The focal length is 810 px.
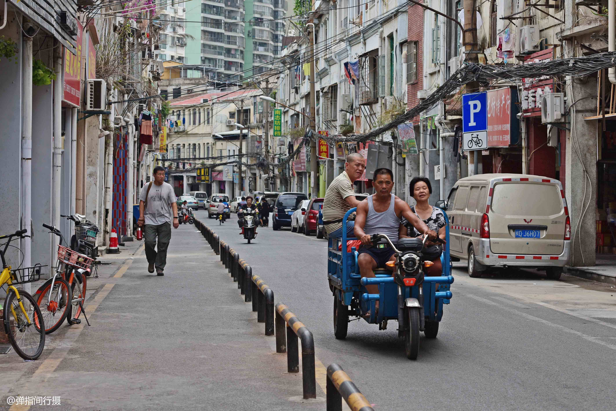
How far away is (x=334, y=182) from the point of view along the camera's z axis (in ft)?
29.8

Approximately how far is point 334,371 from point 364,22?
37452 millimetres

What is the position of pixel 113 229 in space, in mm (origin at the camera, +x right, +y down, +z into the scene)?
(-5589, 695, 23156)

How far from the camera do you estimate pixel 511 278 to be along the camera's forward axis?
16.3m

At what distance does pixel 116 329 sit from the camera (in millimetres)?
9500

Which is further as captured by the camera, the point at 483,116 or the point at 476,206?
the point at 483,116

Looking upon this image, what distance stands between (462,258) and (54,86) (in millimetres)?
9132

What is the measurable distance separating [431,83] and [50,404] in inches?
1016

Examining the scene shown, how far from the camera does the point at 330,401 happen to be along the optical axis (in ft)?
16.9

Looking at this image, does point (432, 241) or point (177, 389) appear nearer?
point (177, 389)

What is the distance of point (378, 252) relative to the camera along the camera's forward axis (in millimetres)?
8258

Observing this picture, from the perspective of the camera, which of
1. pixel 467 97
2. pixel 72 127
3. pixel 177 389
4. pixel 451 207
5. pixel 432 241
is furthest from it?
pixel 467 97

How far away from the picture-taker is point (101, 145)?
71.4 feet

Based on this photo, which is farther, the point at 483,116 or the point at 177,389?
the point at 483,116

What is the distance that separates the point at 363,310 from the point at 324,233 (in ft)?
66.7

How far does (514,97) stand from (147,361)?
1583 centimetres

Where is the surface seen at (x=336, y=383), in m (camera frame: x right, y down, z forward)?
(0.17, 1.06, 4.79)

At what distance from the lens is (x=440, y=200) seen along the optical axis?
682 inches

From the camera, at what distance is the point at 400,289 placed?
7797 millimetres

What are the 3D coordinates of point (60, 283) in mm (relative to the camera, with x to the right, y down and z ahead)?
(-2736, 857, 8898)

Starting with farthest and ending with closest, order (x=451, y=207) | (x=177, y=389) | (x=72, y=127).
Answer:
1. (x=451, y=207)
2. (x=72, y=127)
3. (x=177, y=389)

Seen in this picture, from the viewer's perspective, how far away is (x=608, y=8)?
16.2 m

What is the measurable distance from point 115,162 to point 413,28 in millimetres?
13235
